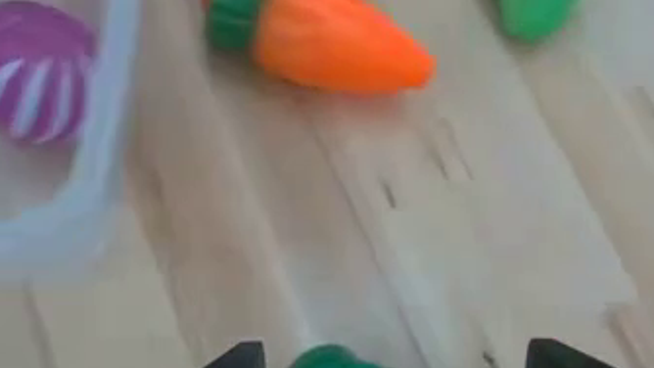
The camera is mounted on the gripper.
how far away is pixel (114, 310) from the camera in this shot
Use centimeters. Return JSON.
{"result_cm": 22.3}

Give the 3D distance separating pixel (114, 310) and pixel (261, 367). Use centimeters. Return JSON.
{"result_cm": 14.4}

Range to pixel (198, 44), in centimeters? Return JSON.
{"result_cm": 27.2}

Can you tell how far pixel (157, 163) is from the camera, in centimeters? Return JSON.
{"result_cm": 24.9}

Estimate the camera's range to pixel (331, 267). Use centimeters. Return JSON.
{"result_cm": 24.1}

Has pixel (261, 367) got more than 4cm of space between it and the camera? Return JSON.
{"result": true}

